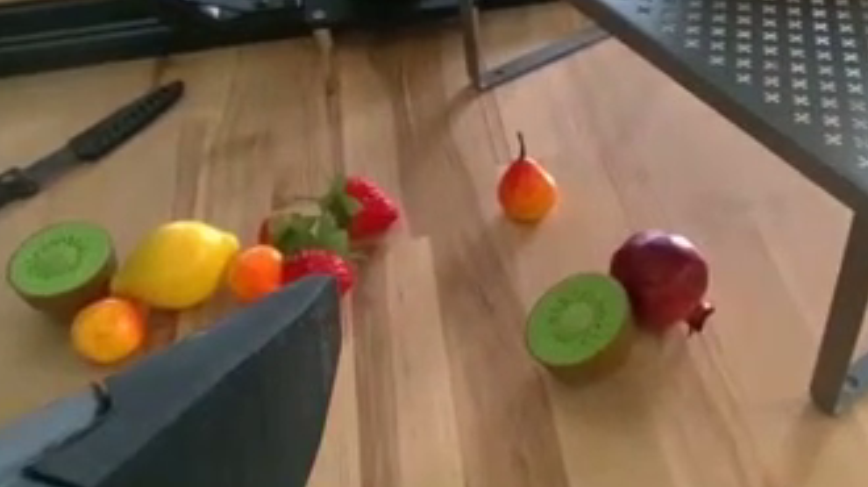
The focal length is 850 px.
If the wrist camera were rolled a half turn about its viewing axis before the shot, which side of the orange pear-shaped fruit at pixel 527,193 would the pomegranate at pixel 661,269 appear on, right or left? left
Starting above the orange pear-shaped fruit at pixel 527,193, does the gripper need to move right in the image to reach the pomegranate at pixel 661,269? yes
